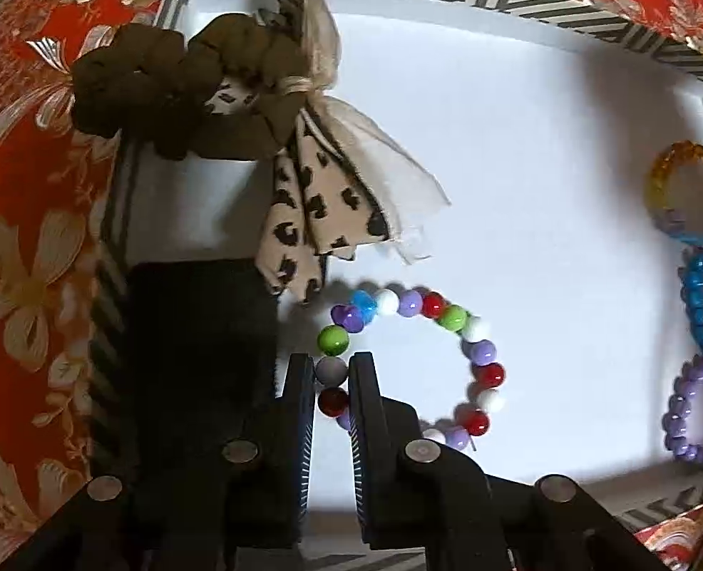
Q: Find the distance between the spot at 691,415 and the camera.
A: 16.2 centimeters
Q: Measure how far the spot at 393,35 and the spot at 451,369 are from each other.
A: 14.8 centimeters
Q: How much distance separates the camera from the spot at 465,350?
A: 15.9 centimeters
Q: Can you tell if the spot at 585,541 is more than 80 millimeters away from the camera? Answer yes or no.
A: No
